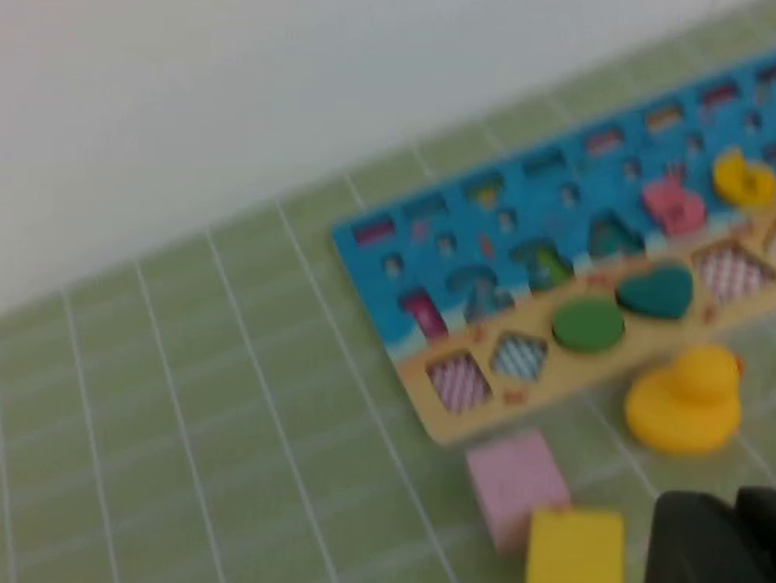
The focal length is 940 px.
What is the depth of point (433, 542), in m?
0.417
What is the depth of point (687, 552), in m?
0.099
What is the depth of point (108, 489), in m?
0.476
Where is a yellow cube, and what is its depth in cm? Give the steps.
Position in the image: (577, 560)
Edge pixels: (526, 569), (625, 569)
Apparent size = 625 - 526 = 99 px
Physical size ~ 3.6 cm
Distance = focal length * physical size / apparent size = 940 * 3.6 / 99 = 34.2 cm
